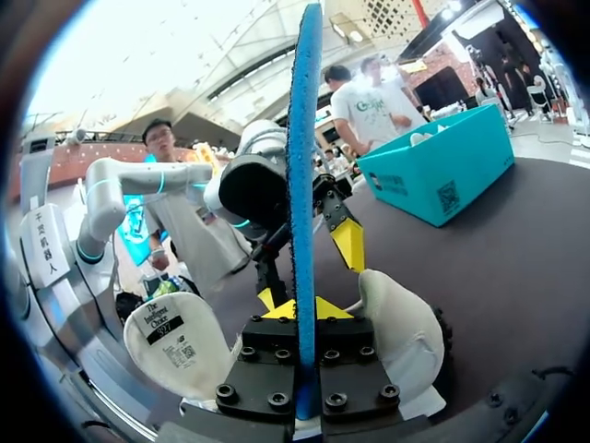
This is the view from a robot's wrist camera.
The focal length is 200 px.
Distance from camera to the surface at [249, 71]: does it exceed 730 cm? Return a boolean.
False
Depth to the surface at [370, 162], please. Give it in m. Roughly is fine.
0.45 m
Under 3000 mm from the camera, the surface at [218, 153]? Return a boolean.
False
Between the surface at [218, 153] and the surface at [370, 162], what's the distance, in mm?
6361 mm
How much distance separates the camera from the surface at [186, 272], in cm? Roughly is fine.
147 cm
